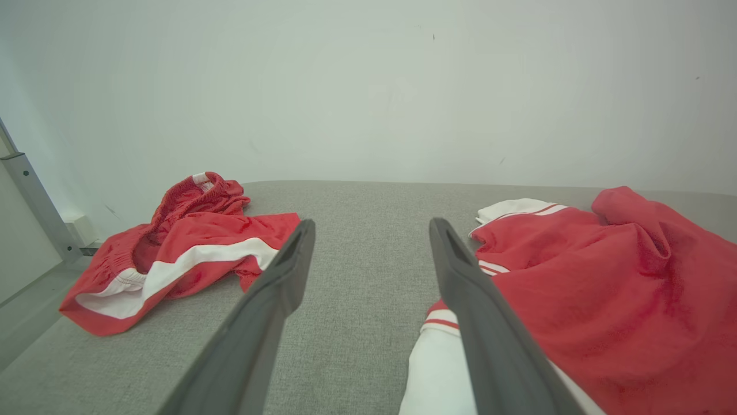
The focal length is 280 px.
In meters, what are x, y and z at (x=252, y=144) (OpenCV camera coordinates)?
(-0.276, -0.175, 0.651)

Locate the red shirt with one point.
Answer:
(604,299)

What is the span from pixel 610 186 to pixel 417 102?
50.4cm

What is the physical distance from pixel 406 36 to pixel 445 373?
1.927 ft

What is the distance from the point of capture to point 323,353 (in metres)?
0.21

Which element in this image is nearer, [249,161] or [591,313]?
[591,313]

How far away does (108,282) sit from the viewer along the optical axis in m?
0.24

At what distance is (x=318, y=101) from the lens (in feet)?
1.98

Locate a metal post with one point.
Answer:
[29, 195]

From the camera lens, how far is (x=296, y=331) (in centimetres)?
23.0

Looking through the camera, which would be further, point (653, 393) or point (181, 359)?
point (181, 359)

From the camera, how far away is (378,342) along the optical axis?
0.22 metres

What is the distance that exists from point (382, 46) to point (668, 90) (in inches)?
24.04

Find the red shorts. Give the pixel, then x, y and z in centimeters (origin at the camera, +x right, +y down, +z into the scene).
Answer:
[179,253], at (-18.8, 3.4, 27.0)

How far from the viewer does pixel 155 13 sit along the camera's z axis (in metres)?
0.54

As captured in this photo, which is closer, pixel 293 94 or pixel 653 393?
pixel 653 393

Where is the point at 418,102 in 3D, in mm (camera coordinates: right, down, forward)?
(105, -249, 593)

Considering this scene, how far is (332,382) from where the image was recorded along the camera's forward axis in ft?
0.65

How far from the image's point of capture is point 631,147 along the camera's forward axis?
60.6cm

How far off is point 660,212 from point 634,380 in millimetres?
217
